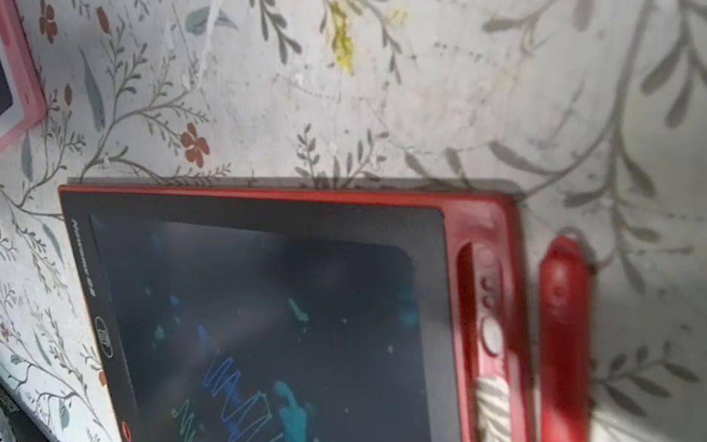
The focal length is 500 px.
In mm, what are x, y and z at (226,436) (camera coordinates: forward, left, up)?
(194, 50, -78)

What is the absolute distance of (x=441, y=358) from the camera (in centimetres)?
12.0

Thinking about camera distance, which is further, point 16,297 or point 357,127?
point 16,297

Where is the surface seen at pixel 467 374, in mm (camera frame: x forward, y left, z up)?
(117, -26, -33)

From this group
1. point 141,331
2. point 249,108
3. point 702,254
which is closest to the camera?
point 702,254

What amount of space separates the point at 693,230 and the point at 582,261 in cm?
1.9

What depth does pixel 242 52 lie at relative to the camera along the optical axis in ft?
0.47

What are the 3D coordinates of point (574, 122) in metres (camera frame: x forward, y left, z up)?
(0.092, -0.040, 0.017)

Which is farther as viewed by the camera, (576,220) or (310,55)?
(310,55)

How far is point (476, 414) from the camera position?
12.1cm

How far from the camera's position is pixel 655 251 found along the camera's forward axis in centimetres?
8.9

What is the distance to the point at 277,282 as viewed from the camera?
151 millimetres

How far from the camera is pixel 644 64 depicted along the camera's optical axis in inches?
3.27

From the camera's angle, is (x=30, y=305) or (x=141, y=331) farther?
(x=30, y=305)

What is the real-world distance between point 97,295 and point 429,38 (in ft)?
0.67

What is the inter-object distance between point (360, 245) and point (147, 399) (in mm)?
161

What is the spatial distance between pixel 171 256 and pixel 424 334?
109 millimetres

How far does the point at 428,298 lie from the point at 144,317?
14.6 centimetres

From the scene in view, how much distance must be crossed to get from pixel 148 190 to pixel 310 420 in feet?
0.32

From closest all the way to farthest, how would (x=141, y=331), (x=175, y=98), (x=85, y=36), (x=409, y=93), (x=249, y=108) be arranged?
(x=409, y=93) < (x=249, y=108) < (x=175, y=98) < (x=85, y=36) < (x=141, y=331)

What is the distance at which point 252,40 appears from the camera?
13.8 centimetres

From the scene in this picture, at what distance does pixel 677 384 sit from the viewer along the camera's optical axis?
3.62 inches

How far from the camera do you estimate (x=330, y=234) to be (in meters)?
0.13
